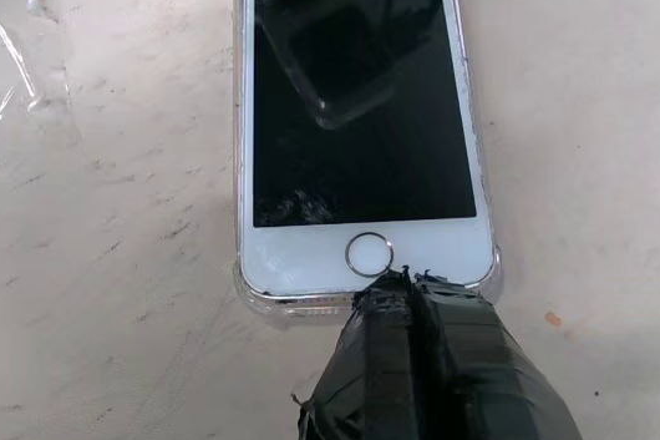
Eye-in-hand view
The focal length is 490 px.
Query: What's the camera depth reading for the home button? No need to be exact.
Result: Maybe 4 inches.
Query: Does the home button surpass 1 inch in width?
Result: No.
